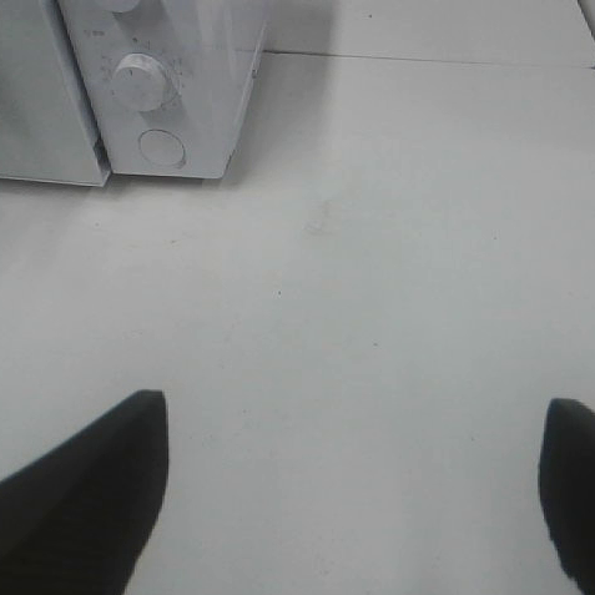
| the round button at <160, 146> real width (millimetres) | 35 |
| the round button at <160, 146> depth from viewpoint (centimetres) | 49.8 |
